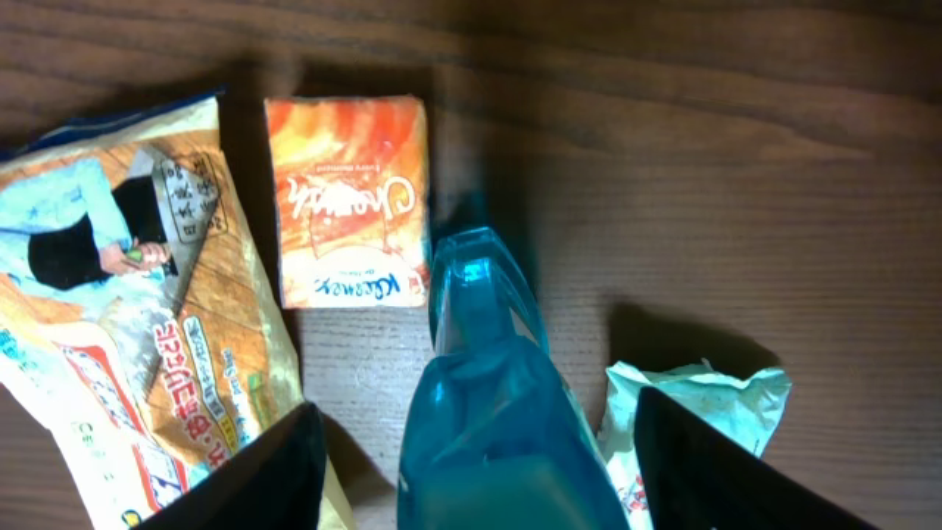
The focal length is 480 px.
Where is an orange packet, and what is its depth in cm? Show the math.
Pixel: (348, 142)
Edges: (345, 99), (350, 305)
Apparent size = sqrt((350 - 345)^2 + (305 - 99)^2) = 206 px
Real size: about 6.9 cm
Depth = focal length * real size / apparent size = 480 * 6.9 / 206 = 16.1 cm
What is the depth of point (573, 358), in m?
0.20
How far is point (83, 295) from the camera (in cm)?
14.4
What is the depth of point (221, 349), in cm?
16.4
